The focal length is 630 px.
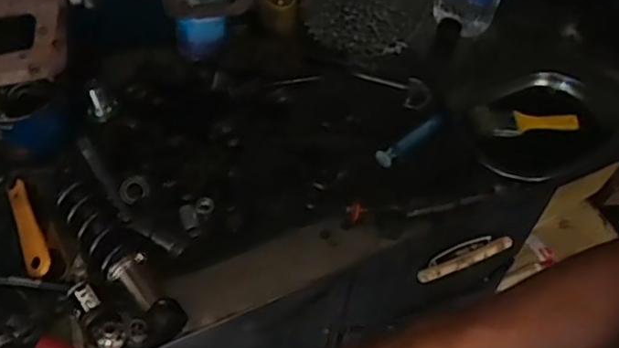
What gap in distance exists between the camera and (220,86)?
2.608 ft

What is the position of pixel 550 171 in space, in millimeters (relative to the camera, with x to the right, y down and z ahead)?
(286, -4, 756)

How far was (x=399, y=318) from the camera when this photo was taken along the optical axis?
91.6cm

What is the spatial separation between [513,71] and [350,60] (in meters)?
0.237

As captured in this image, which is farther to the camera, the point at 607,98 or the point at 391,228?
the point at 607,98

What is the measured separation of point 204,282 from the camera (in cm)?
66.6

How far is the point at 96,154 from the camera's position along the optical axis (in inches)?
29.12

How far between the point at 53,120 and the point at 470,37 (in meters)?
0.601

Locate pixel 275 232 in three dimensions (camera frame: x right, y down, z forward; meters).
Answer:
(-0.038, 0.065, 0.707)

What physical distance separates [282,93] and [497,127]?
0.926 ft

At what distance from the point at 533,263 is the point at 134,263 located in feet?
2.596

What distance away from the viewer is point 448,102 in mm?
853

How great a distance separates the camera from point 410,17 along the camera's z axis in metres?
0.891

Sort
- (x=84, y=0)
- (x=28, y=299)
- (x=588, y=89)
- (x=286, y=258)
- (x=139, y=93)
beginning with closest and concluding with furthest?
(x=84, y=0), (x=28, y=299), (x=286, y=258), (x=139, y=93), (x=588, y=89)

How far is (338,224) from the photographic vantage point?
71.2cm

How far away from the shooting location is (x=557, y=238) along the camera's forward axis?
3.904ft

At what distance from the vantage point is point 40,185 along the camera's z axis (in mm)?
722

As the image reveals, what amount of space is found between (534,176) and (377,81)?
245 millimetres

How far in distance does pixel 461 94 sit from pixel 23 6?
601 mm

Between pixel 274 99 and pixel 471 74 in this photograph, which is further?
pixel 471 74

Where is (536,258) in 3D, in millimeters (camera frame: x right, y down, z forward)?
(412, 152, 1166)

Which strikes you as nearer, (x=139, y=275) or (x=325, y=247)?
(x=139, y=275)

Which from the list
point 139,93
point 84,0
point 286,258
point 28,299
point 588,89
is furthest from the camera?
point 588,89
